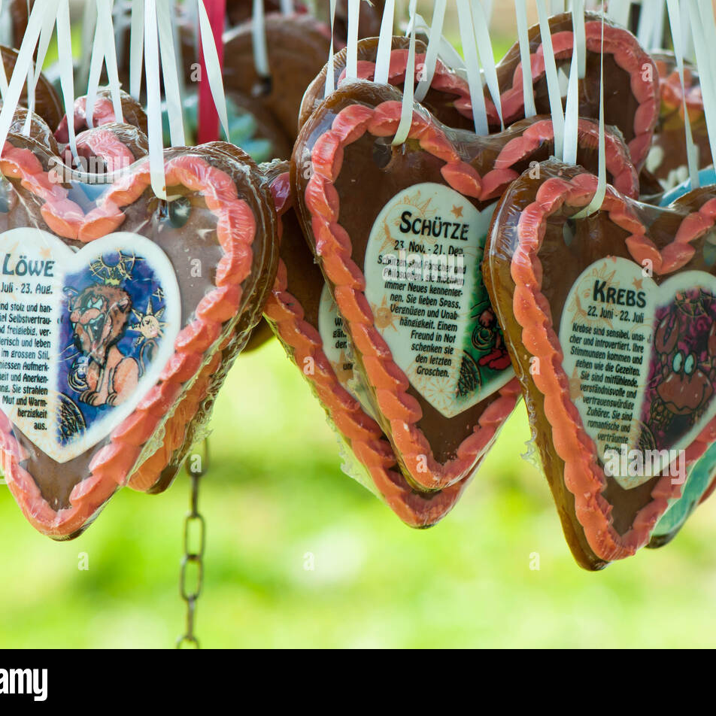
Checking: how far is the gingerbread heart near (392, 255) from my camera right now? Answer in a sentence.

The camera is 534 mm from the gingerbread heart near (392, 255).

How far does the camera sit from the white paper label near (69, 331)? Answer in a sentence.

I'd say 525 mm.

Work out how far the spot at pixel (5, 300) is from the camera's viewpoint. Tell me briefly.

529 mm from the camera.

